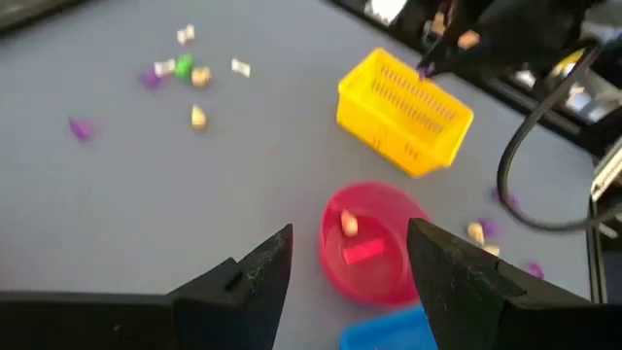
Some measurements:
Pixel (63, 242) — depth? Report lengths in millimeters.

Its depth is about 255 mm.

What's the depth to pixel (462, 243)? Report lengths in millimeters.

I'd estimate 80 mm.

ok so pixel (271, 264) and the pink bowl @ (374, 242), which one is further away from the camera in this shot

The pink bowl @ (374, 242) is further away.

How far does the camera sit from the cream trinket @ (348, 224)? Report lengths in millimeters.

About 319 mm from the camera.

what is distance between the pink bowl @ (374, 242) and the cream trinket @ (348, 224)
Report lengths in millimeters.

Straight line: 37 mm.

